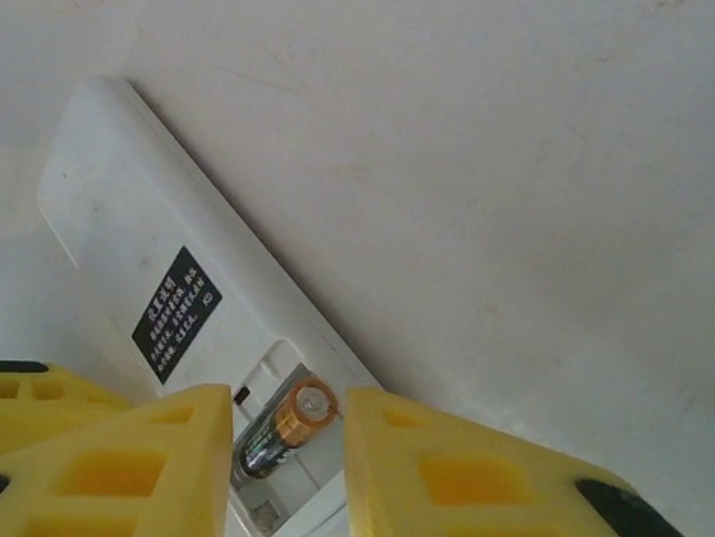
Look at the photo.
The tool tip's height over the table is 45 mm.
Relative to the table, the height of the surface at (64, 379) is 20 mm.
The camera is 113 mm above the table.
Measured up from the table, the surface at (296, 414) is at 24 mm.
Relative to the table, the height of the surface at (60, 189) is 18 mm.
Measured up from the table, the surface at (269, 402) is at 18 mm.
